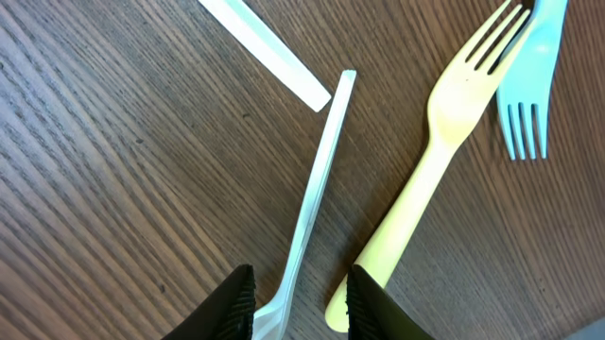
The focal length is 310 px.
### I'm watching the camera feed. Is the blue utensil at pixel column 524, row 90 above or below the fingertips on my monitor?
In the shot, the blue utensil at pixel column 524, row 90 is above the fingertips.

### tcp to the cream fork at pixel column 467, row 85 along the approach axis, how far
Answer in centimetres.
The approach-axis offset between the TCP and the cream fork at pixel column 467, row 85 is 6.0 centimetres.

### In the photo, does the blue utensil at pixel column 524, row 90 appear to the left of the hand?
no

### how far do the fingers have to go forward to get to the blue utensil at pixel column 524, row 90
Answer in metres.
The blue utensil at pixel column 524, row 90 lies ahead of the gripper tips, along the gripper axis, by 0.062 metres.

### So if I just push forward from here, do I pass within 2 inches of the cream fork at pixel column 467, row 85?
no

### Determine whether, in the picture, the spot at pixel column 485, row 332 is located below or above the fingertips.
In the picture, the spot at pixel column 485, row 332 is below the fingertips.

